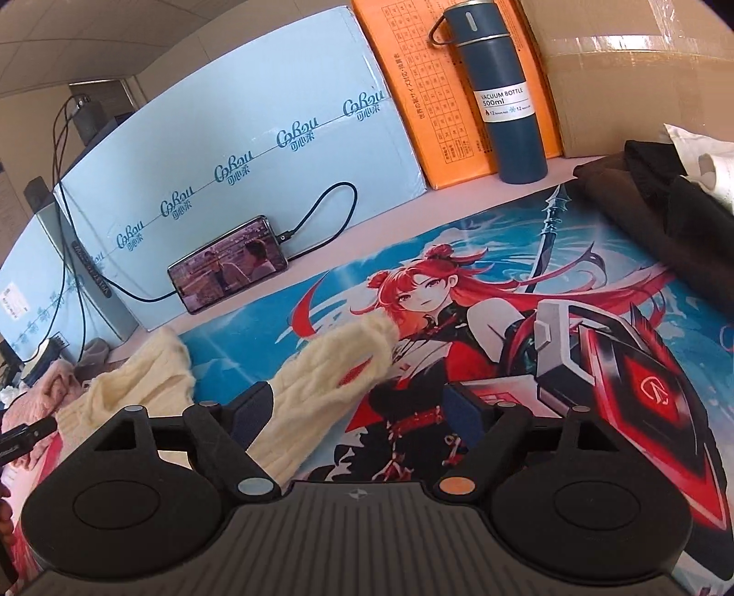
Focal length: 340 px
range pixel x=447, y=362 to pixel x=122, y=395 (mm)	308
pixel x=160, y=74 rearward offset from pixel x=636, y=240 (mm)	2798
pixel x=635, y=242 observed depth (mm)	193
pixel x=563, y=262 depth estimate (mm)	219
